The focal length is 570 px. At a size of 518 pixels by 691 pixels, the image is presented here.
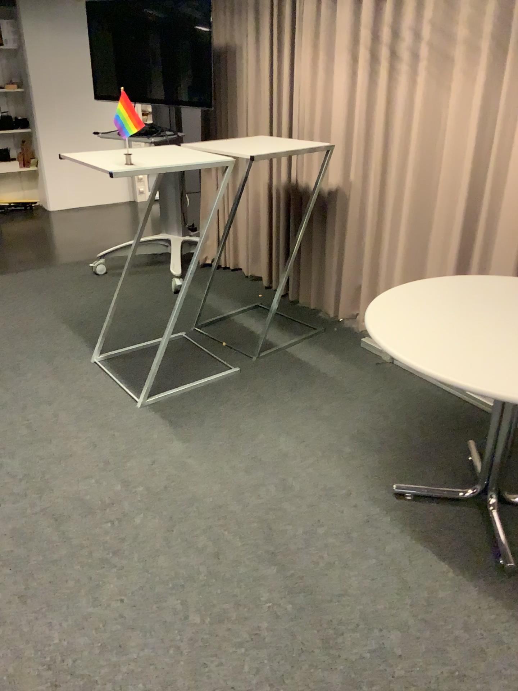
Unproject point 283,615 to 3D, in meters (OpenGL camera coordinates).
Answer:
(0.07, -0.82, -1.69)

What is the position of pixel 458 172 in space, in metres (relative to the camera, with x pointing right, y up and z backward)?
(0.96, 0.79, -2.74)

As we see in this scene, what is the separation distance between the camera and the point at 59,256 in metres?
4.83

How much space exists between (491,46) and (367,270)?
130 cm

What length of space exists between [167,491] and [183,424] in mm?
462

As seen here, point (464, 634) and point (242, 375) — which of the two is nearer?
point (464, 634)

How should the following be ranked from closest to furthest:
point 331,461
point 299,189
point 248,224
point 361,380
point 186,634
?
point 186,634, point 331,461, point 361,380, point 299,189, point 248,224

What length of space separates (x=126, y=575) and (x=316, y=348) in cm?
182

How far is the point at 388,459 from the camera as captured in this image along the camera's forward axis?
7.80 feet

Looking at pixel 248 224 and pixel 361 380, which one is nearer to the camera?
pixel 361 380

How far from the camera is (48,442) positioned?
2.47m

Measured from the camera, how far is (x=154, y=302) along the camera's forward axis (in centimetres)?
393

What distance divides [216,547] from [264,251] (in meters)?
2.58

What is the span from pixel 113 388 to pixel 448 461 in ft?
5.32

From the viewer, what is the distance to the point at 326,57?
3154 mm

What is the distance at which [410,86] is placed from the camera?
279cm

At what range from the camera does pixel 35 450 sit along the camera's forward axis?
242 cm

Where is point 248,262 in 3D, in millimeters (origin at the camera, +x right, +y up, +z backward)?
(-72, 568, -4277)

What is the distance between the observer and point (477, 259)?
8.91 ft

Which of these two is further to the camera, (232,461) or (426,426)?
(426,426)

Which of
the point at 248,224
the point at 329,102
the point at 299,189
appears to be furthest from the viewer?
the point at 248,224

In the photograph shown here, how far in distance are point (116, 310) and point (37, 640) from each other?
2403 millimetres

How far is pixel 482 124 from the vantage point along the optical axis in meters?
2.53
